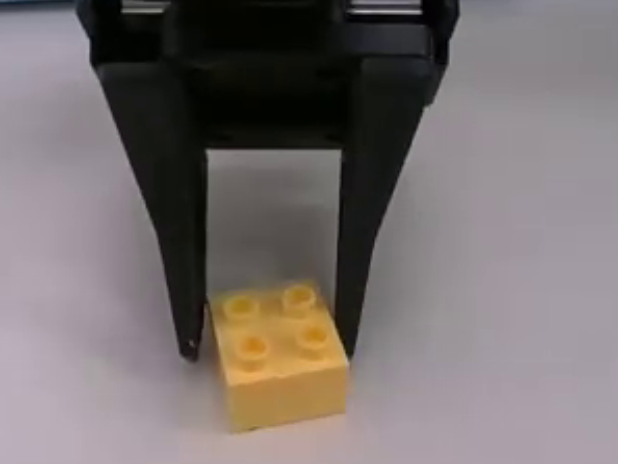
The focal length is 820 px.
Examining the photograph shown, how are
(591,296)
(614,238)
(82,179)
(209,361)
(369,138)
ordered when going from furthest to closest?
(82,179) → (614,238) → (591,296) → (209,361) → (369,138)

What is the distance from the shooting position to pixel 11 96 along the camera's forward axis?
368 millimetres

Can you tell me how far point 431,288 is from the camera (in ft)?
0.86

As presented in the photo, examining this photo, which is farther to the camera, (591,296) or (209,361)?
(591,296)

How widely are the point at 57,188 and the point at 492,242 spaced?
162 mm

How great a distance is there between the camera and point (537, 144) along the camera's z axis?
0.33 m

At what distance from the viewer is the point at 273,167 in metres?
0.32

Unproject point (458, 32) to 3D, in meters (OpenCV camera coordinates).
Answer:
(0.074, -0.098, 0.419)

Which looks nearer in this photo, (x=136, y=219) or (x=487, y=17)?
(x=136, y=219)

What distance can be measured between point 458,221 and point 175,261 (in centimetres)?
11.6

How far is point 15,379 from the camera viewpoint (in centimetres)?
23.0

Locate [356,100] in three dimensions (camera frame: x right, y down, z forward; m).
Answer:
(0.012, -0.033, 0.214)

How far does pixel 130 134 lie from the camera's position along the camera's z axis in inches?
8.32

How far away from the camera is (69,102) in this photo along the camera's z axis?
1.193 feet

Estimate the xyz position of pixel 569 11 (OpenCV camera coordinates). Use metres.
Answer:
(0.134, -0.113, 0.439)

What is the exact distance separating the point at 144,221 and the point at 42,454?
4.12 inches

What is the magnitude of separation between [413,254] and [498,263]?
28mm

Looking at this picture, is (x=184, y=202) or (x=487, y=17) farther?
(x=487, y=17)

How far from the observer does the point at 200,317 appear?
0.23 metres

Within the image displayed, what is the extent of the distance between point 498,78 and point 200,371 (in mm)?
218

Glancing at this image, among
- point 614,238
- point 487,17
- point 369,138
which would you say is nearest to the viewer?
point 369,138

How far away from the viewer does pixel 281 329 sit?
220 millimetres
